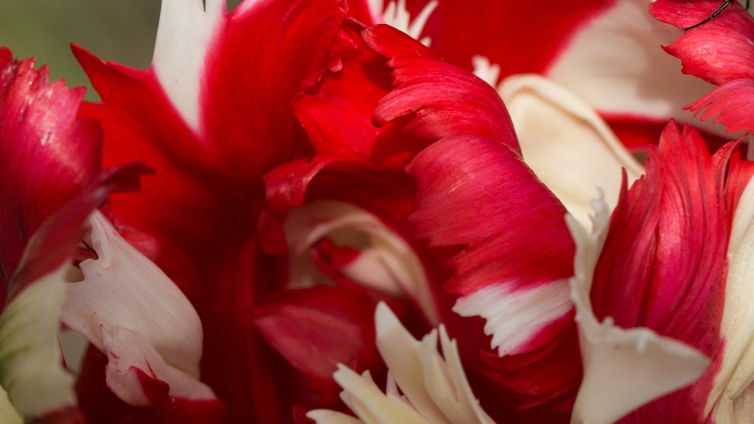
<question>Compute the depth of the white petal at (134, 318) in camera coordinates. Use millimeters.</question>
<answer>85mm</answer>
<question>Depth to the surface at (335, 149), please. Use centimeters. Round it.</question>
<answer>9cm</answer>
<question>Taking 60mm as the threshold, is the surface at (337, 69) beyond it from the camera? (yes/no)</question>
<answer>yes</answer>
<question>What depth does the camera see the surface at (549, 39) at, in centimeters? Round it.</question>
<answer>10cm</answer>
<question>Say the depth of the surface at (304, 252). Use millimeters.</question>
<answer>94mm</answer>
